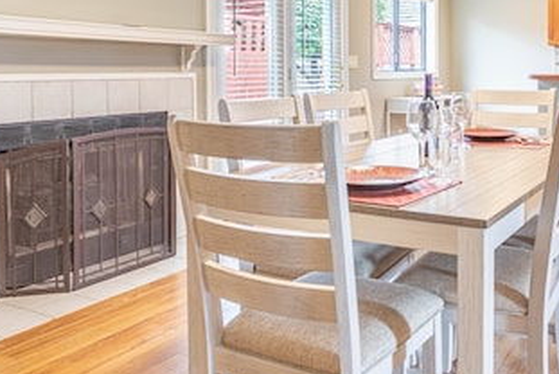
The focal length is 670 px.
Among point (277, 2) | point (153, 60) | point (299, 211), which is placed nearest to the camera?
point (299, 211)

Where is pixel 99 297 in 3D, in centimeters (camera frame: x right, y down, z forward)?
(-81, 51, 324)

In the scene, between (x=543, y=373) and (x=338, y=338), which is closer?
(x=338, y=338)

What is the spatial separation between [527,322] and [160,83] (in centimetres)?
267

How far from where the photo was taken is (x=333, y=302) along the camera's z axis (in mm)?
1293

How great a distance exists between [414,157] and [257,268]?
2.16ft

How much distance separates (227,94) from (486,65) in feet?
13.0

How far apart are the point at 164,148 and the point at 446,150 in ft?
6.55

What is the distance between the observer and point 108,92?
3542 mm

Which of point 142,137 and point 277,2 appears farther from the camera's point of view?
point 277,2

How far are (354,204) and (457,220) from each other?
0.85ft

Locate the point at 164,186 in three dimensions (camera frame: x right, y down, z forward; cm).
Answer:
(-62, -1, 384)

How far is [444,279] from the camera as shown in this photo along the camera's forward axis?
185 cm

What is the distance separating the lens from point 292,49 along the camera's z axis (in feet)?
15.6

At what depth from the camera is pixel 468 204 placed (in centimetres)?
151

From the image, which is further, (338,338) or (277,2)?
(277,2)

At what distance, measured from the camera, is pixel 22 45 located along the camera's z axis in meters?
3.22

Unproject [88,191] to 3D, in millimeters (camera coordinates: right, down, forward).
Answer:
(-902, 20, 3398)

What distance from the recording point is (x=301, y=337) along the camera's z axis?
1422 millimetres

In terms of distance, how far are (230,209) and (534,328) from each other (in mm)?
862

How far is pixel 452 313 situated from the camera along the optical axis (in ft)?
6.46

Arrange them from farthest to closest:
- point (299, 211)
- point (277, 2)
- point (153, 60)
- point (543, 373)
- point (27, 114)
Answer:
point (277, 2)
point (153, 60)
point (27, 114)
point (543, 373)
point (299, 211)

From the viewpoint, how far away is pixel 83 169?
3.35 meters
